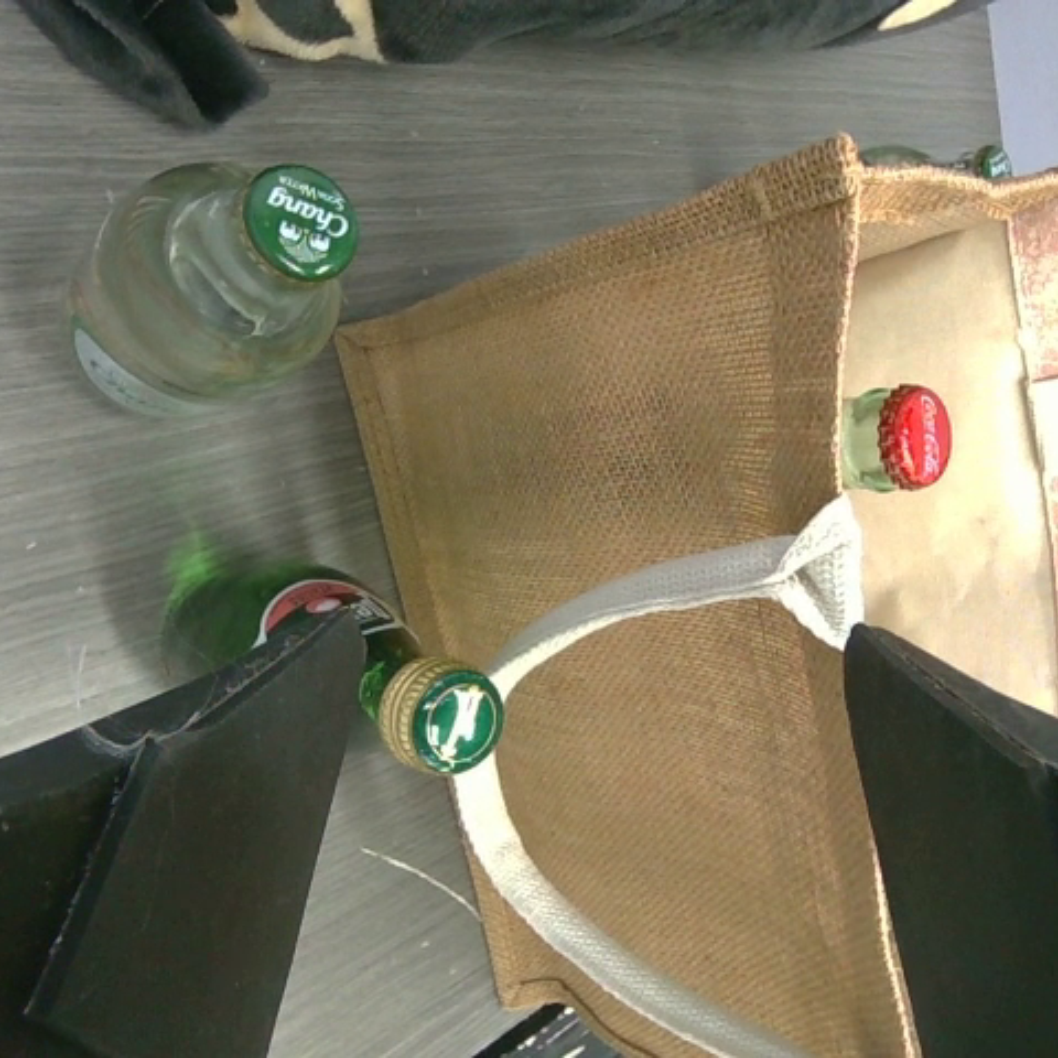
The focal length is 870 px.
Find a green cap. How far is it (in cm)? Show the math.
Pixel: (300, 221)
Opposite edges: (300, 166), (300, 278)
Span in pixels = 278 - 166 = 112 px
Actual span ≈ 2.6 cm
Depth = focal length × actual span / span in pixels = 870 × 2.6 / 112 = 20.2 cm
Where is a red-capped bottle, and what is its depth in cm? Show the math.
Pixel: (893, 428)
Opposite edges: (897, 389), (897, 490)
Span in pixels = 490 - 389 = 101 px
Actual span ≈ 2.7 cm
Depth = focal length × actual span / span in pixels = 870 × 2.7 / 101 = 23.3 cm
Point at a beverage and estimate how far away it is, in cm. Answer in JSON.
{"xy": [203, 292], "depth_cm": 21.4}
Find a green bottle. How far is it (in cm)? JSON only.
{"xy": [439, 715], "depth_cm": 20.3}
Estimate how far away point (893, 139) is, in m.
0.644
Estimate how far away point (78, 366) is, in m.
0.314
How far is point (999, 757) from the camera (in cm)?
9.0
